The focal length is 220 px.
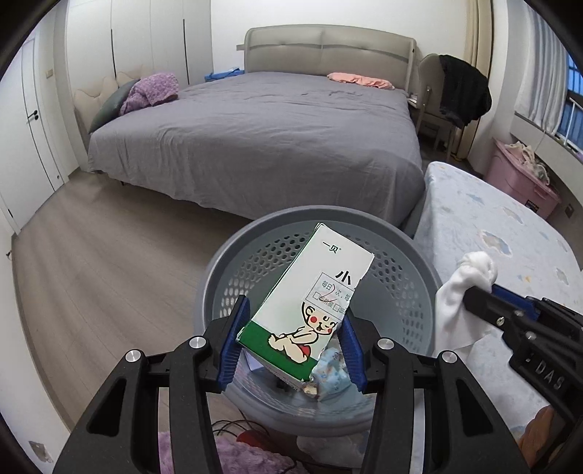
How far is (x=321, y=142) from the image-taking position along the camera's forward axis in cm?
45.2

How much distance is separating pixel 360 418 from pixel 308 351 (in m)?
0.11

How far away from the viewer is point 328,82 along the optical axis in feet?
4.61

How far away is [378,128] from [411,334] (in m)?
0.51

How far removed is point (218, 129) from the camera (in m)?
0.54

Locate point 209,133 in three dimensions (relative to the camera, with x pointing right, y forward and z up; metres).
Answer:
(-0.231, 0.541, 0.310)

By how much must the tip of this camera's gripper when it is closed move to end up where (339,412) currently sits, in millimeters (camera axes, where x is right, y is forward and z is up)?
(47, 41, -131)

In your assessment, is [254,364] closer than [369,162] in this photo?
Yes

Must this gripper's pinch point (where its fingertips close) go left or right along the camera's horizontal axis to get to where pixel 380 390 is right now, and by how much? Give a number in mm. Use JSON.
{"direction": "right", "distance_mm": 32}

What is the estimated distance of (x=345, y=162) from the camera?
43.2 cm

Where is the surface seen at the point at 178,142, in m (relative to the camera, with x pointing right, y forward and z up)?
(-0.358, 0.587, 0.322)

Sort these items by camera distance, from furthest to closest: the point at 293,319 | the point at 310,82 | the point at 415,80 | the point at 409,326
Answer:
the point at 415,80 > the point at 310,82 > the point at 409,326 > the point at 293,319

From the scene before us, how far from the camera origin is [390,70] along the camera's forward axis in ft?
4.92

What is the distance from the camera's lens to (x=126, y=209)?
104.6cm

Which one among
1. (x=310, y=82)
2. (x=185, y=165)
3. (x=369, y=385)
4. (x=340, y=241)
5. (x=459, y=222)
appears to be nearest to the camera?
(x=369, y=385)

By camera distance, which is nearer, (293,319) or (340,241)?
(293,319)

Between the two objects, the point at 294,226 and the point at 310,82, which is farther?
the point at 310,82

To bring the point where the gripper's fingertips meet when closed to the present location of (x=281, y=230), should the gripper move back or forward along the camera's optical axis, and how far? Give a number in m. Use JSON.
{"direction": "forward", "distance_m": 0.166}

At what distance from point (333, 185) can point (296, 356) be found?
429 millimetres

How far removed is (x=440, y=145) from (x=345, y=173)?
1931mm

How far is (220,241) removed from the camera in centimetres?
86.9

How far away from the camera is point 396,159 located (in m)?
0.41

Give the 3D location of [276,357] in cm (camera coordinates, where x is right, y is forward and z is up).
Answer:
(-0.6, 8.5, -4.7)

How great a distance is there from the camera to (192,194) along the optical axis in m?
0.70

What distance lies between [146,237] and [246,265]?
34.52 inches

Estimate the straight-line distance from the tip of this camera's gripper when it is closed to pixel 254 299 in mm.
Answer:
202

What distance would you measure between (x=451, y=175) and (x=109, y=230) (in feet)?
4.91
